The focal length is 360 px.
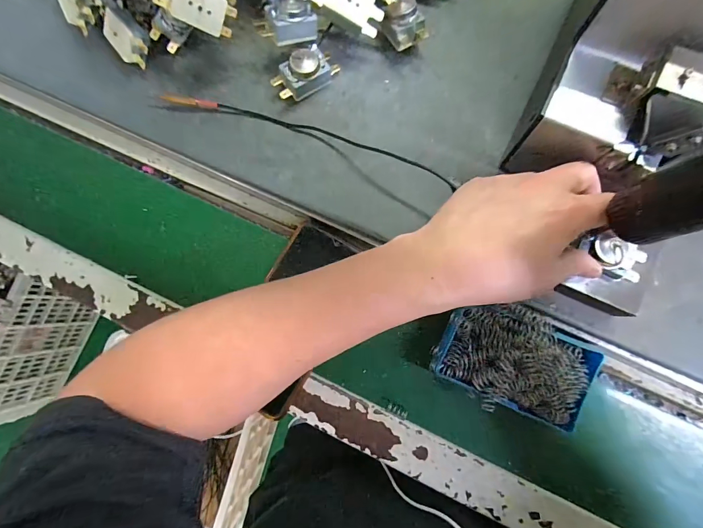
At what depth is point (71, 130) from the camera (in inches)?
14.83

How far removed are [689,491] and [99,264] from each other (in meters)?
0.560

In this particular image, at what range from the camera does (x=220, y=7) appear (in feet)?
0.934

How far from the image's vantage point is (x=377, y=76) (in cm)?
32.1

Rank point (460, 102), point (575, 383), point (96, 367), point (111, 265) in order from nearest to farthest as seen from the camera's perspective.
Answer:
point (96, 367) → point (575, 383) → point (460, 102) → point (111, 265)

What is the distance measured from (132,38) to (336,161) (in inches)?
8.10

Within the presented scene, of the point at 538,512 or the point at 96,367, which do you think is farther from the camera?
the point at 538,512

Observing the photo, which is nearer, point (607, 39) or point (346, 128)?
point (607, 39)

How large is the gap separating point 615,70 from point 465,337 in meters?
0.203

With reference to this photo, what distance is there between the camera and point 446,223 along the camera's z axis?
0.218m

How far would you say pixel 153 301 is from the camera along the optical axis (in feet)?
1.112

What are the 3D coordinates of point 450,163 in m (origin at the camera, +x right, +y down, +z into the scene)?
(0.085, -0.086, 0.309)

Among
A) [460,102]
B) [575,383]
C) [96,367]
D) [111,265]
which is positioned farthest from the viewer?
[111,265]

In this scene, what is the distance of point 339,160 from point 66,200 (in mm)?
282

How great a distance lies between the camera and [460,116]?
0.311 meters

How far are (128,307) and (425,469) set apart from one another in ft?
1.010

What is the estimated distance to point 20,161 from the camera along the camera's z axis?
37.4cm

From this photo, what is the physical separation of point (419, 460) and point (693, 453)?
222 mm

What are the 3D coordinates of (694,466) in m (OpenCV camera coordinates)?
(0.280, 0.165, 0.293)

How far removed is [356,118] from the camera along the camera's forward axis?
316mm

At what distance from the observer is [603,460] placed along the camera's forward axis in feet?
1.140

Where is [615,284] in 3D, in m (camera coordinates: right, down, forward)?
(0.189, 0.015, 0.257)

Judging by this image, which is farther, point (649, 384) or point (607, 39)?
point (649, 384)
